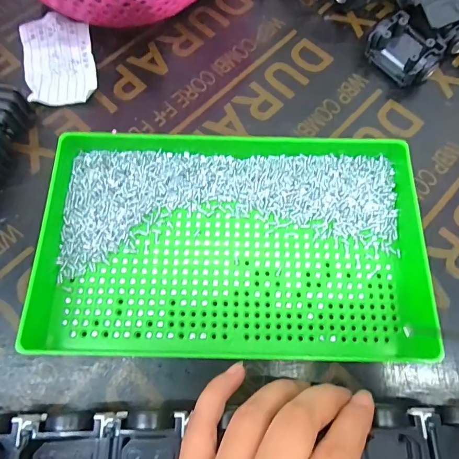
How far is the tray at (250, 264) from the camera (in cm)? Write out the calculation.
Edges: (32, 264), (431, 272)
Physical span ≈ 27.5 cm
Span in the image = √((431 - 32)² + (272 - 264)²) = 399 px
Focal length ≈ 370 px
Distance from the camera = focal length · physical span / span in the image = 370 · 27.5 / 399 = 25.5 cm
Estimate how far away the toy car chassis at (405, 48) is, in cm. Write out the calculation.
Edges: (375, 26), (433, 72)
Physical span ≈ 6.4 cm
Span in the image = √((433 - 375)² + (72 - 26)²) = 74 px
Distance from the camera = focal length · physical span / span in the image = 370 · 6.4 / 74 = 32.0 cm
